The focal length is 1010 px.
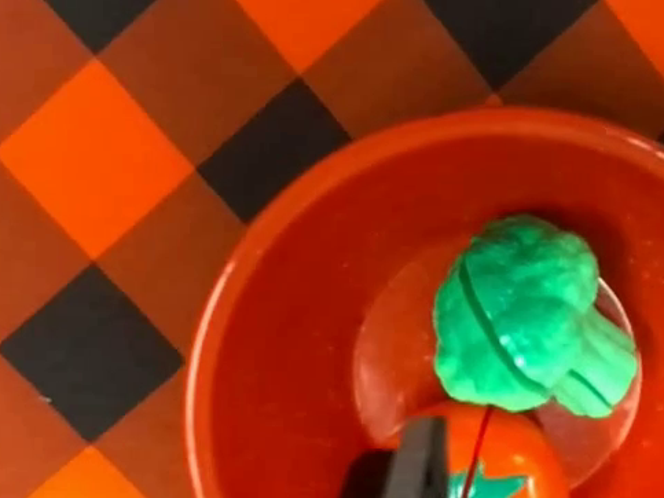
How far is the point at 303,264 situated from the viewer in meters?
0.296

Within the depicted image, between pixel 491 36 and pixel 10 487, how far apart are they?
0.211 metres

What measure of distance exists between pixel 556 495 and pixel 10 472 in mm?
177

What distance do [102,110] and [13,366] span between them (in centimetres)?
8.6

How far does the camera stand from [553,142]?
0.835 feet

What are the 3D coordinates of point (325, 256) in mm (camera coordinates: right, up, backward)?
(-1, -2, -299)

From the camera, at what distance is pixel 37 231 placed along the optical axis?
334mm

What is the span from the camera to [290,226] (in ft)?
0.915

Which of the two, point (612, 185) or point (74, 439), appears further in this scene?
point (74, 439)

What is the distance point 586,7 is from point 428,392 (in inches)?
5.07

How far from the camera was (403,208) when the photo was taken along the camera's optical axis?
0.294 metres

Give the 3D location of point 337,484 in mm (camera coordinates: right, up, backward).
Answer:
(2, -75, -321)

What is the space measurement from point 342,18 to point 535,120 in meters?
0.083

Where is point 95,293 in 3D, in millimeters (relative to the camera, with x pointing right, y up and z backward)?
(-72, -15, -335)

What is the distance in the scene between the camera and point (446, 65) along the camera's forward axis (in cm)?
30.9

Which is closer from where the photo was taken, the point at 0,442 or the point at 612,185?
the point at 612,185

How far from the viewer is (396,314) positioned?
0.322 m

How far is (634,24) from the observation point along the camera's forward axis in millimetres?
298

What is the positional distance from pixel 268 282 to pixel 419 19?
9.1 cm

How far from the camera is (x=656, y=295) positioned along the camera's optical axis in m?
0.289
